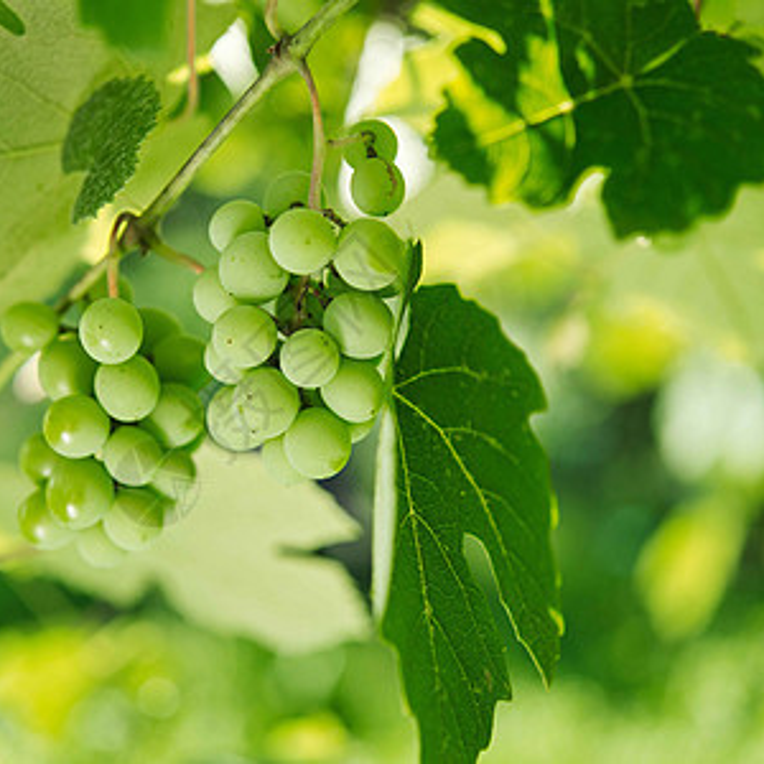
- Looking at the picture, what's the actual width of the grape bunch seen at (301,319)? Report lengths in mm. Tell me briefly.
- Measured across, the grape bunch seen at (301,319) comes to 49 mm.
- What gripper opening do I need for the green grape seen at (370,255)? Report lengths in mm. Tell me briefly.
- The green grape seen at (370,255) is approximately 16 mm in width.
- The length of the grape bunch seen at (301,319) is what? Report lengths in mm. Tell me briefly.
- Tip to tip, the grape bunch seen at (301,319) measures about 86 mm.
